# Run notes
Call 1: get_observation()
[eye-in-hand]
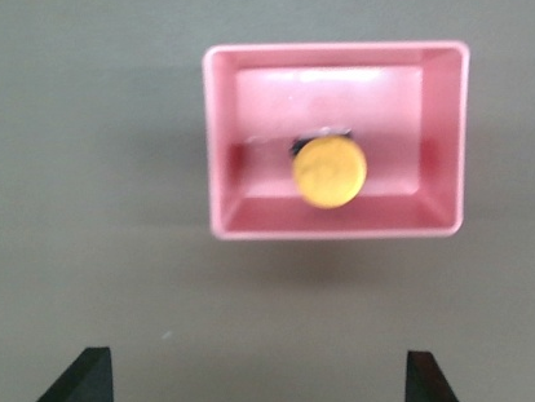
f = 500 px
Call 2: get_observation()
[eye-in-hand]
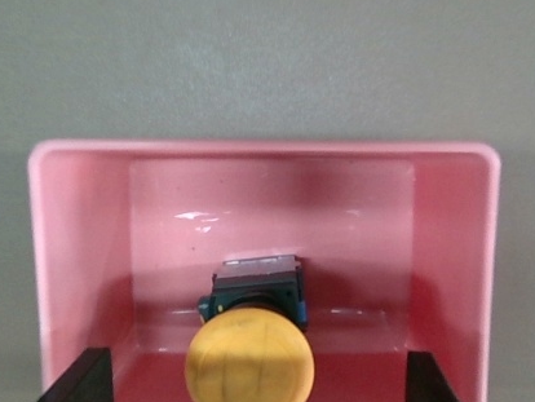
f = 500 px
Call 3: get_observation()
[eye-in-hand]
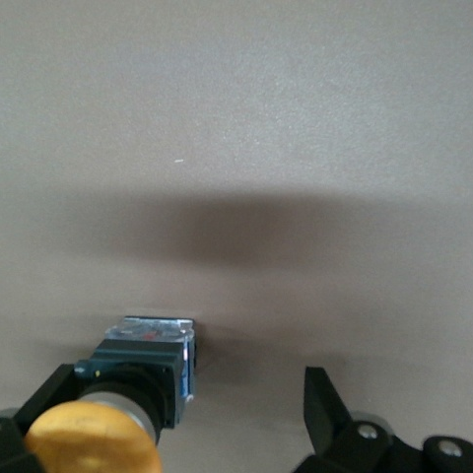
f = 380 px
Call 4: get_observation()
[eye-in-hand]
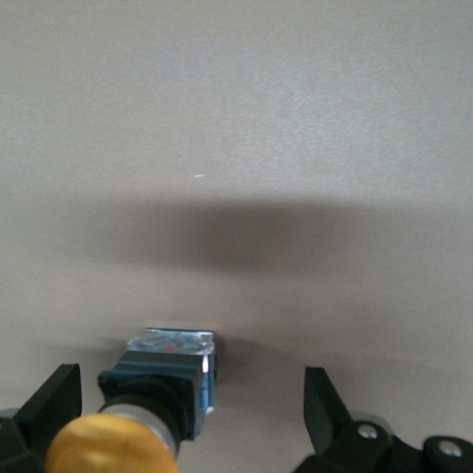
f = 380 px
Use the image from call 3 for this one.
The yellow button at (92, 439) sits 0.069 meters from the gripper's fingertips.
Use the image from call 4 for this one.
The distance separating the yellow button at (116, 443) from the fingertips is 0.066 meters.
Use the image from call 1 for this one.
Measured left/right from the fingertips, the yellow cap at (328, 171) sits 0.030 meters to the right.
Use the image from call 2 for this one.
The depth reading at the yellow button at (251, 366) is 0.146 meters.
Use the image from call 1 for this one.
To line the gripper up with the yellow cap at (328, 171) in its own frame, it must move 0.052 meters up.
